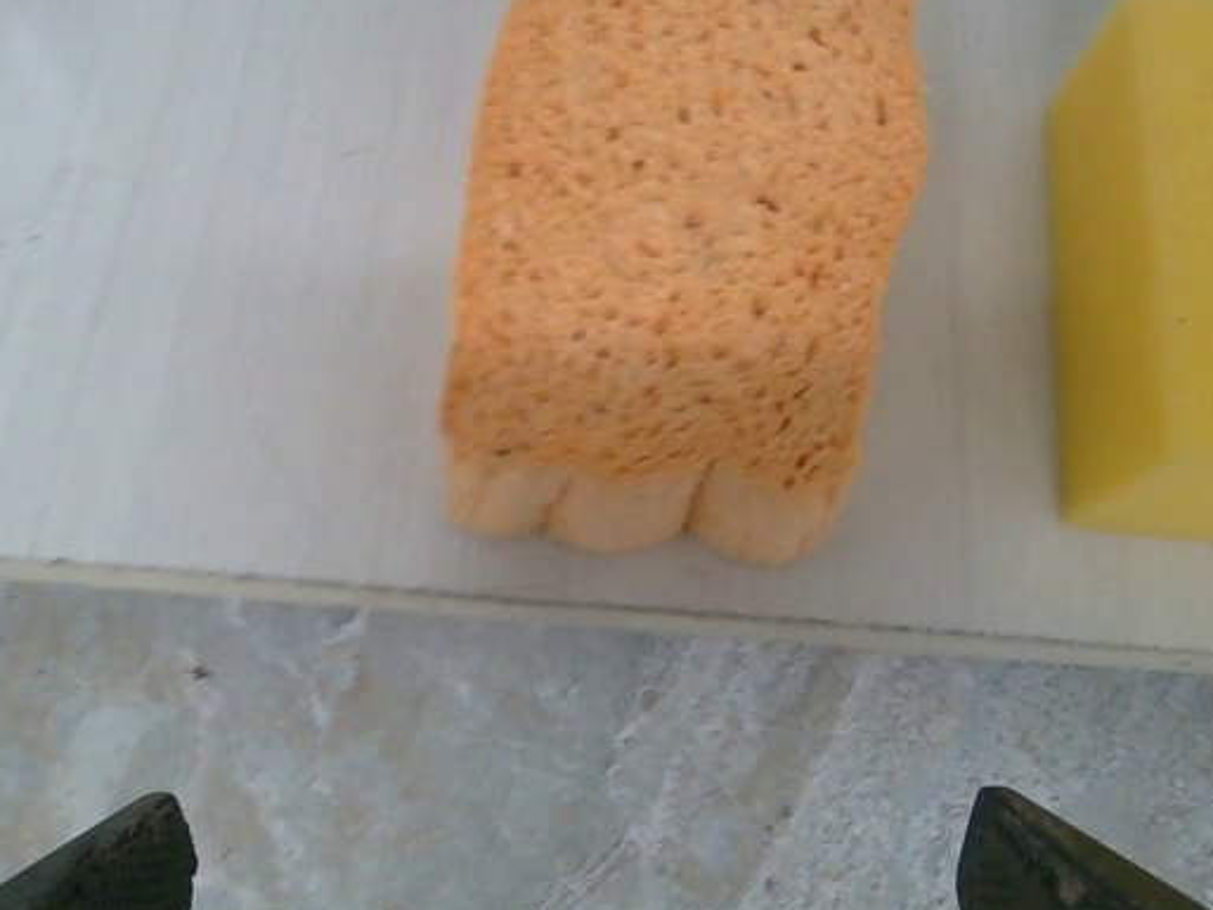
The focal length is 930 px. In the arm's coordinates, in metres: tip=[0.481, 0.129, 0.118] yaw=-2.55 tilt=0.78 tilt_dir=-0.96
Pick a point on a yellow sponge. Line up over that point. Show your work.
Yellow sponge: at (1188, 244)
Spot straight below the gripper: (584, 832)
Offset right in the image: about 0.089 m
Offset up in the image: about 0.081 m
Image right, in the arm's axes = (cos(yaw), sin(yaw)) = (cos(-2.55), sin(-2.55)) = (-0.830, -0.558)
Image up, in the arm's axes = (-sin(yaw), cos(yaw)) = (0.558, -0.830)
Move = offset right * image right + offset up * image up = 0.089 * (-0.830, -0.558) + 0.081 * (0.558, -0.830) = (-0.029, -0.117) m
Goal = tip + move = (0.481, 0.129) + (-0.029, -0.117) = (0.452, 0.012) m
Length of the move = sqrt((-0.029)^2 + (-0.117)^2) = 0.121 m
Already lined up (within 0.02 m)? 0.121 >= 0.02, so no
